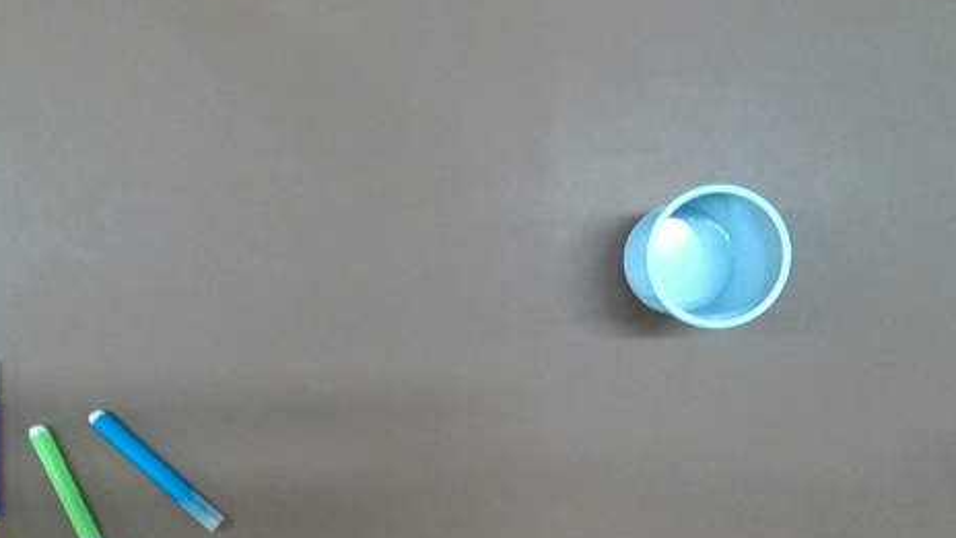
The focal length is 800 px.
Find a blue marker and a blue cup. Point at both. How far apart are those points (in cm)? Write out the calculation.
Blue marker: at (116, 433), depth ~ 61.9 cm
Blue cup: at (707, 258), depth ~ 57.0 cm
Difference across the image ~ 46.3 cm
Depth difference = 61.9 - 57.0 = 4.9 cm
Straight-line distance = sqrt(difference across the image**2 + depth difference**2) = sqrt(46.3**2 + 4.9**2) = 46.6 cm
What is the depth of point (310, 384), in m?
0.616
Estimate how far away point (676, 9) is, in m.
0.576
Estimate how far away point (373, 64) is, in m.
0.596
